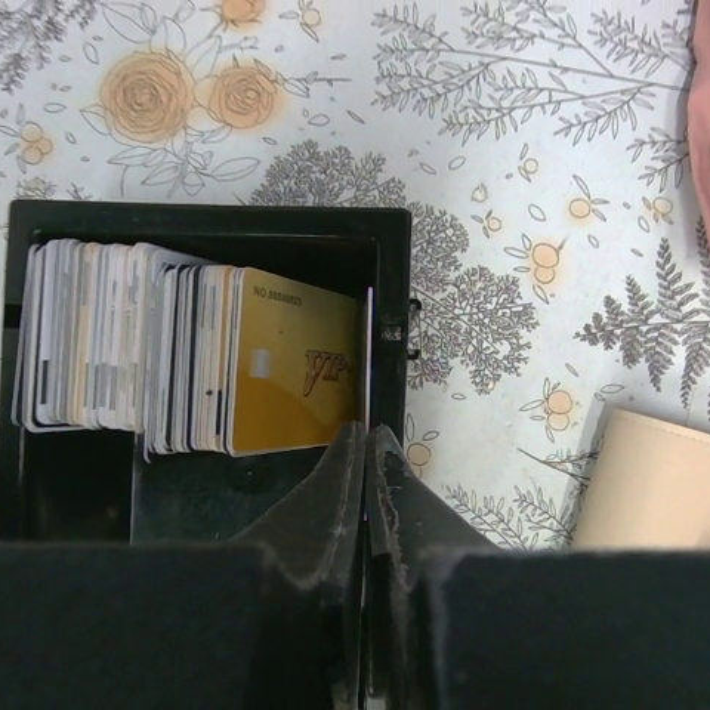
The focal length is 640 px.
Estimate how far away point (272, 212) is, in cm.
18.4
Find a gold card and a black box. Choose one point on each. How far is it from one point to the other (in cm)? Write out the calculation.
Gold card: pixel (296, 343), depth: about 20.6 cm
Black box: pixel (79, 488), depth: about 21.0 cm
Difference in the image plane: about 8.7 cm
Depth difference = 21.0 - 20.6 = 0.4 cm
Distance = sqrt(difference in the image plane^2 + depth difference^2) = sqrt(8.7^2 + 0.4^2) = 8.7 cm
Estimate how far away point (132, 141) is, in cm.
26.6
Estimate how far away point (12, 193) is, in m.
0.27
